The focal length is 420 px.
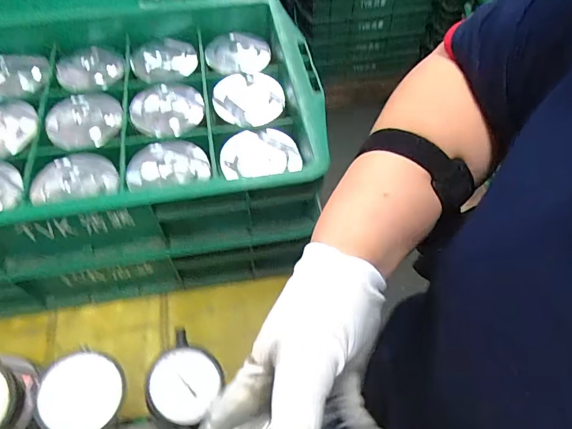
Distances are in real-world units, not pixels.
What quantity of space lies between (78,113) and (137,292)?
22.4cm

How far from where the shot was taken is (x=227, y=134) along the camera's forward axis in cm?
46.8

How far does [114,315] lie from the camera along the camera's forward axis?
51.0 cm

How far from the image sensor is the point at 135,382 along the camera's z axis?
1.514 ft

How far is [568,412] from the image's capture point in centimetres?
20.1

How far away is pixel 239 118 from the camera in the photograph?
1.600ft

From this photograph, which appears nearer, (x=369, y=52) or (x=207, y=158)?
(x=207, y=158)

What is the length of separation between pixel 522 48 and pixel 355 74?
1.690 metres

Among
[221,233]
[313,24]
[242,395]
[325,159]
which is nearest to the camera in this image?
[242,395]

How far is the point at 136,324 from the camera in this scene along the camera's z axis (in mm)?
503

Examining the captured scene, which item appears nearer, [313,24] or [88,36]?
[88,36]

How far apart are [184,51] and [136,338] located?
1.247ft

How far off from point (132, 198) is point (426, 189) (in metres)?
0.249

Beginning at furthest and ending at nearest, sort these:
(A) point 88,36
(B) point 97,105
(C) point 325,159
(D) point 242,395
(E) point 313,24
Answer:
(E) point 313,24 > (A) point 88,36 > (B) point 97,105 > (C) point 325,159 > (D) point 242,395

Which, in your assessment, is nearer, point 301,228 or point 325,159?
point 325,159

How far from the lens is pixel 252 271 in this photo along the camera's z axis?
0.523 m

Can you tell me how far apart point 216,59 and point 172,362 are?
397mm

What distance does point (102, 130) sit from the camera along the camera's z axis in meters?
0.486

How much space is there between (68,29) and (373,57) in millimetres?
1467

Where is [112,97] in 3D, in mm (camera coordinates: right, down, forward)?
(-211, -142, 506)

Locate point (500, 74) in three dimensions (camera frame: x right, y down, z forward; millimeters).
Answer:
(133, -87, 258)

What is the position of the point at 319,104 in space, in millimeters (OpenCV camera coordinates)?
(35, -115, 438)

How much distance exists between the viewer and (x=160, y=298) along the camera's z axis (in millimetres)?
519
